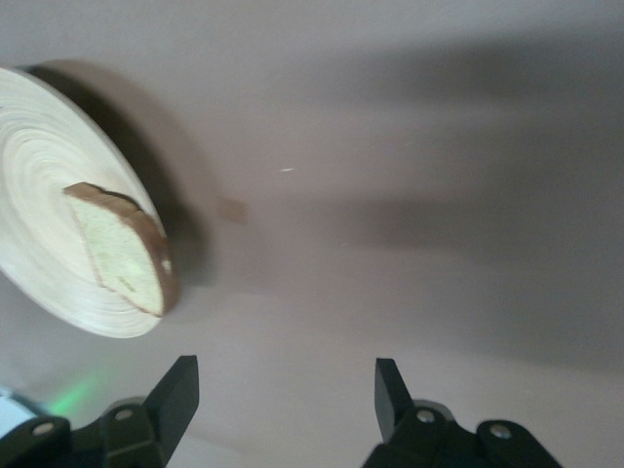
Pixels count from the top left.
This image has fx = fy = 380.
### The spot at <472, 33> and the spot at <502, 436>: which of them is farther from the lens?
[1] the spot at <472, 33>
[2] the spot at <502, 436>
1

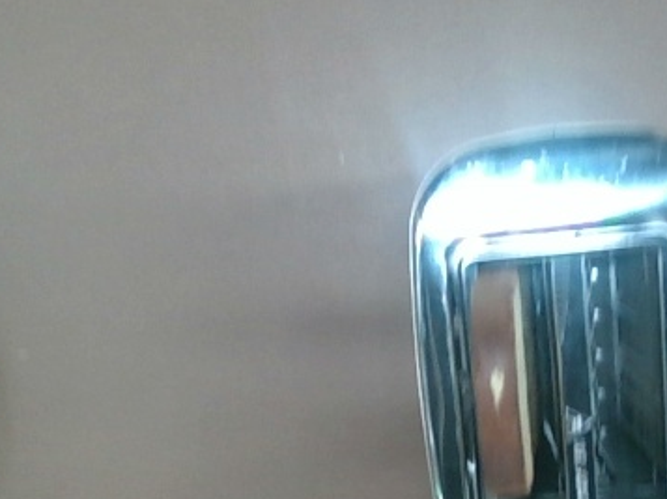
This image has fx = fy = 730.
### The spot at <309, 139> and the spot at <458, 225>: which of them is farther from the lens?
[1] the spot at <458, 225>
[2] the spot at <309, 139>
2

